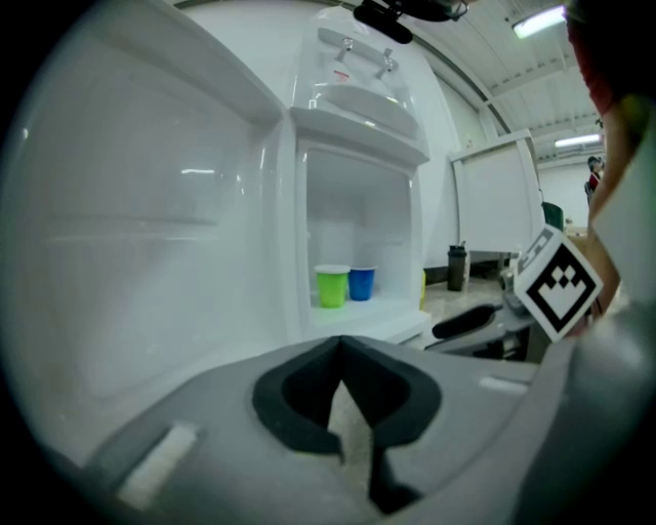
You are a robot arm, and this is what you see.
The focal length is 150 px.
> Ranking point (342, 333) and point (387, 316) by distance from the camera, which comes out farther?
point (387, 316)
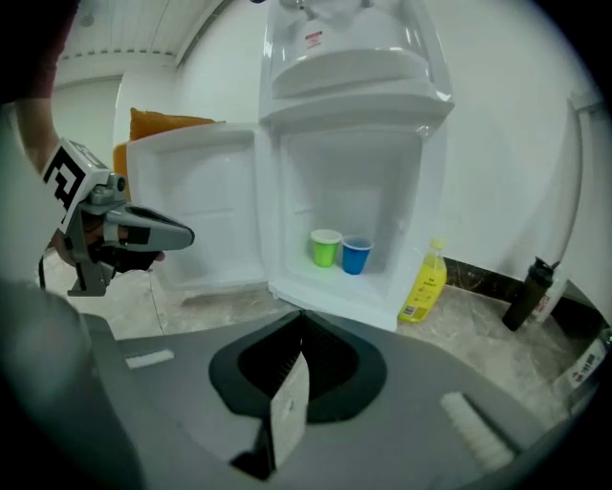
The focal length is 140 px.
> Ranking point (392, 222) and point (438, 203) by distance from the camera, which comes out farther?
point (392, 222)
